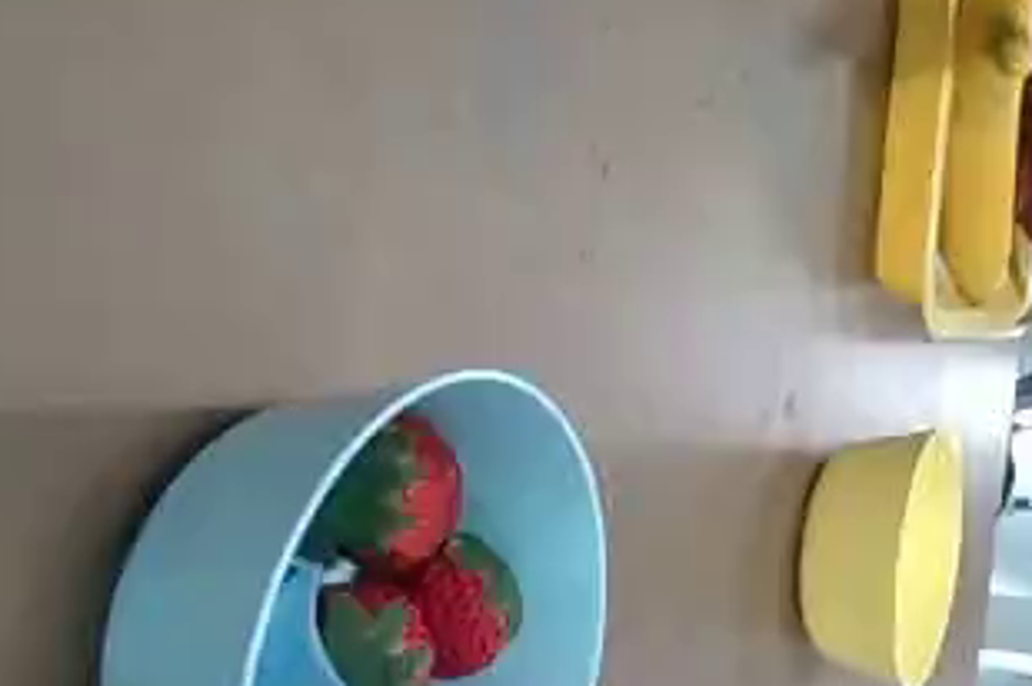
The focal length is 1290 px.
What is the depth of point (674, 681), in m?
0.459
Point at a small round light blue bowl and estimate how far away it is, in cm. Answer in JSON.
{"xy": [214, 664], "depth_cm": 20.0}
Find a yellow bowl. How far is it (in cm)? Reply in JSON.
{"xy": [887, 501], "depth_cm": 53.2}
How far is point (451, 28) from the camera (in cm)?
29.8
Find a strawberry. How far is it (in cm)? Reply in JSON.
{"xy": [464, 591], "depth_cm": 27.0}
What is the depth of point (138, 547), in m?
0.225
